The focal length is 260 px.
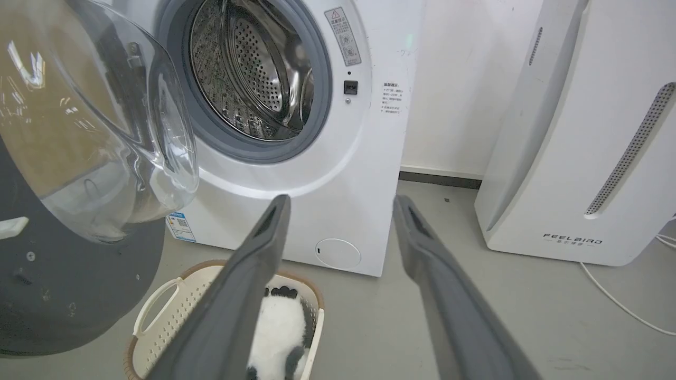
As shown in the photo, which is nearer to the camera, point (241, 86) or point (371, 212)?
point (371, 212)

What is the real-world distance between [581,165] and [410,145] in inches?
19.90

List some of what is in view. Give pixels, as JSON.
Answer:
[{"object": "door", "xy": [52, 295]}]

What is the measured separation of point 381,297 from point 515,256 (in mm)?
428

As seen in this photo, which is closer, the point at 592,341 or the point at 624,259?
the point at 592,341

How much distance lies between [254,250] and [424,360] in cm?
58.9

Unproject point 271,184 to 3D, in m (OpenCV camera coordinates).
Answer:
(-0.146, -0.009, 0.572)

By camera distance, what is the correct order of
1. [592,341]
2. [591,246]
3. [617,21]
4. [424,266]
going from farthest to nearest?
[591,246], [592,341], [617,21], [424,266]

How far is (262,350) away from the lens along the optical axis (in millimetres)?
424

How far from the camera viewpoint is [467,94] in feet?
2.693

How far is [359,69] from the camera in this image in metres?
0.402

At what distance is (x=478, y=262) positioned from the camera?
2.398 ft

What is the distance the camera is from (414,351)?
539 mm

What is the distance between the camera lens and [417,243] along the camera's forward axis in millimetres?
85

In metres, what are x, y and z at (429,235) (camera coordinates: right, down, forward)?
(0.031, 0.016, 0.087)

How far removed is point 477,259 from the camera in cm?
74.0

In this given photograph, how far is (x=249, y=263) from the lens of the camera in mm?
80

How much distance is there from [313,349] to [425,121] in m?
0.779
